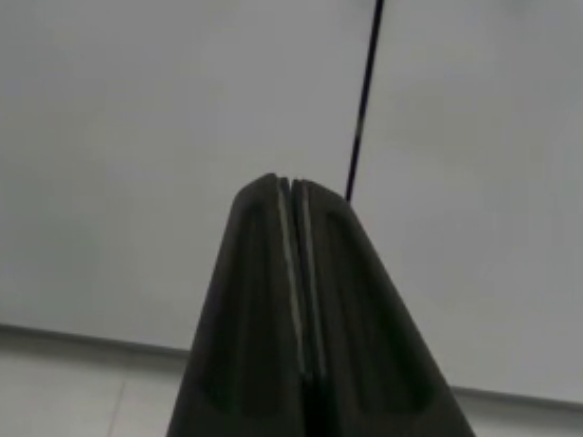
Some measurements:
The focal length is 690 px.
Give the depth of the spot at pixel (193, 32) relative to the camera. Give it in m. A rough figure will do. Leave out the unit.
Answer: 0.44
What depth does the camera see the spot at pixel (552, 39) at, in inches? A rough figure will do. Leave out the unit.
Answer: 17
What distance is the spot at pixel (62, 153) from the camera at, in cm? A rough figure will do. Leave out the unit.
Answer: 53
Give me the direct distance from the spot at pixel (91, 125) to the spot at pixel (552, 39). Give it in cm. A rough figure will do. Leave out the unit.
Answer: 32
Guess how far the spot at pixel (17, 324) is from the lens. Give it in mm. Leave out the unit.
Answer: 765
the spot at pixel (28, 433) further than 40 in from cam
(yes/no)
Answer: no
